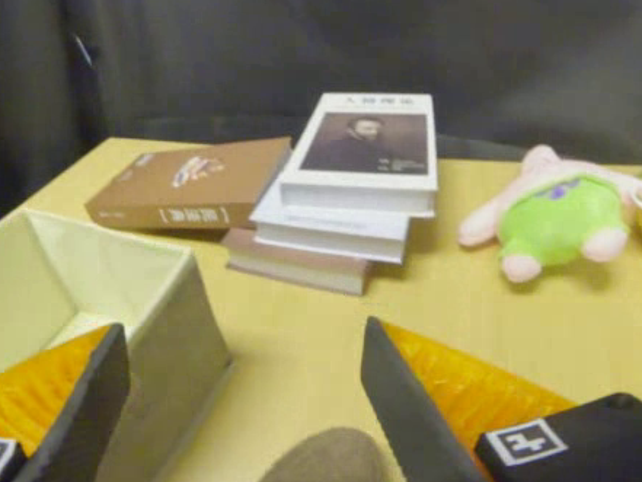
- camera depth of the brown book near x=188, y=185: 59.0 cm
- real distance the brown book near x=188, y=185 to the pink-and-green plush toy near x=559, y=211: 44.0 cm
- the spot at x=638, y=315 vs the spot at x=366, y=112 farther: the spot at x=366, y=112
